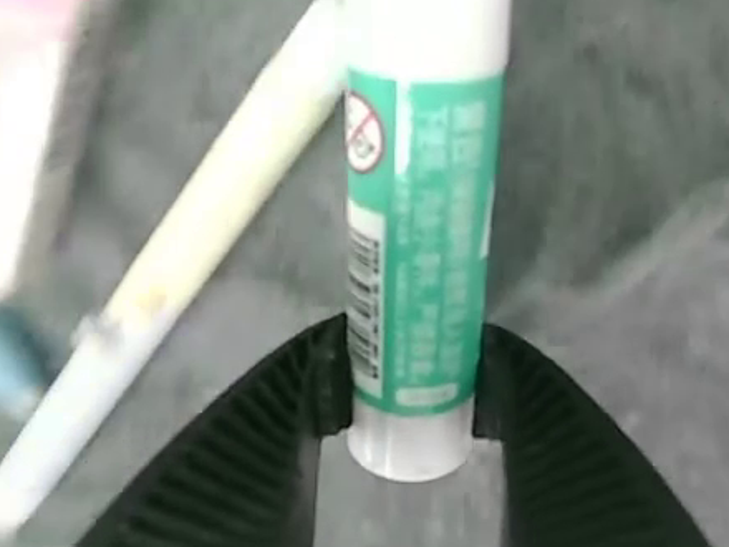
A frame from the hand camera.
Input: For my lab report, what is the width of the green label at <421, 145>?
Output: 2.0 centimeters
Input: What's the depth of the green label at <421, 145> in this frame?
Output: 9.5 centimeters
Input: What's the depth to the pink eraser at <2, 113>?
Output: 11.4 centimeters
